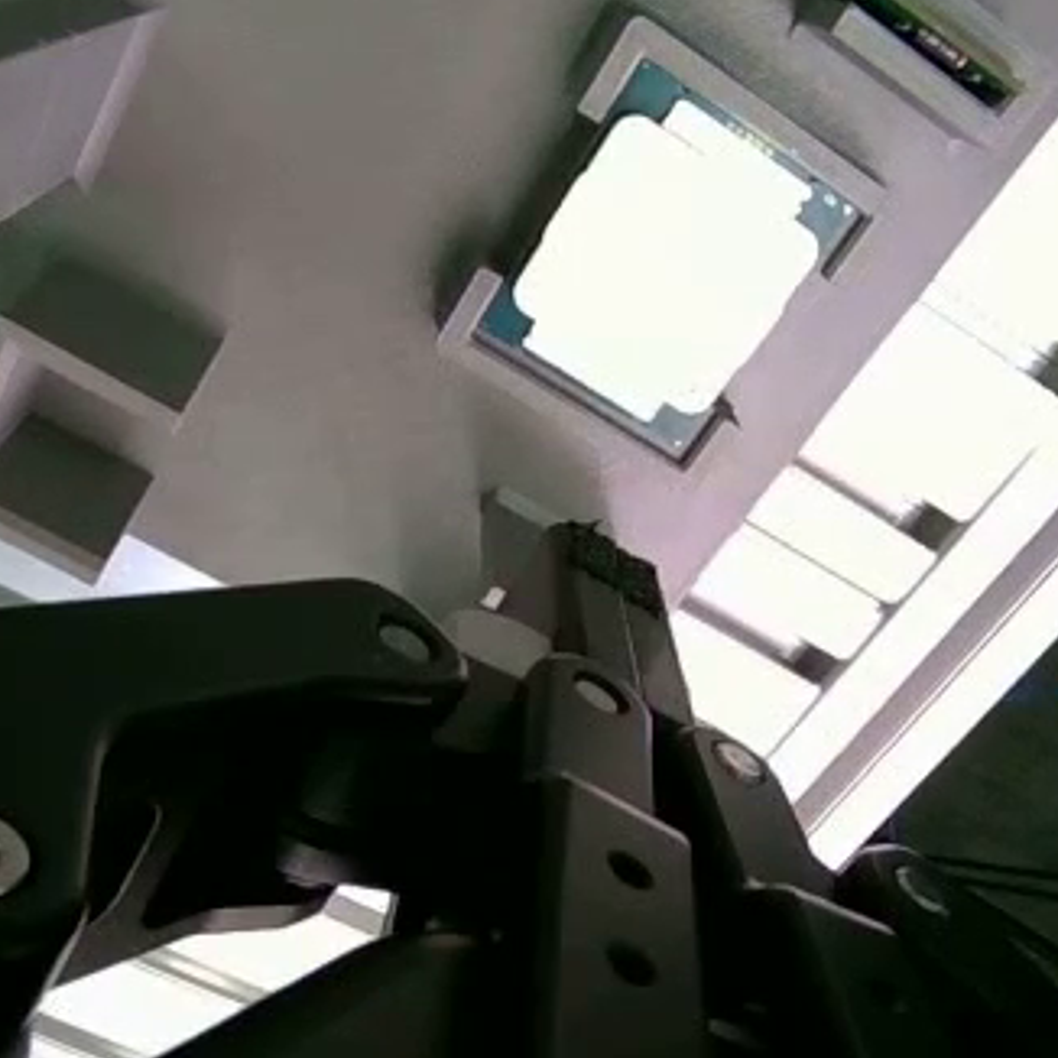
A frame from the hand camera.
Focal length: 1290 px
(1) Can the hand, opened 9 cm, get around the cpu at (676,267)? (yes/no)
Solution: yes
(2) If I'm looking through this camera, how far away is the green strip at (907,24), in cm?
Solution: around 19.8 cm
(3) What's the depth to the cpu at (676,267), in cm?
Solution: around 22.6 cm
